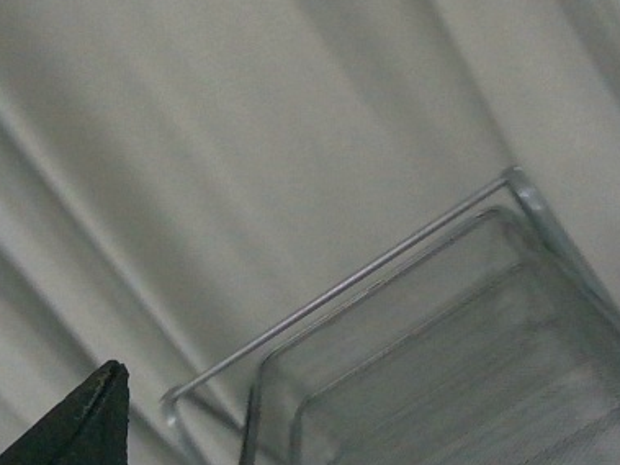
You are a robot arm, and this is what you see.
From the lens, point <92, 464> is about 8 cm away.
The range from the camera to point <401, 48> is 49 cm.
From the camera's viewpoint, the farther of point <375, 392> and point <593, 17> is point <375, 392>.
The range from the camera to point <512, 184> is 41 cm.
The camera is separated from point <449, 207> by 53 cm.
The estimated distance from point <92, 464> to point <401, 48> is 45 cm.
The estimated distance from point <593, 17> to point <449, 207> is 18 cm.
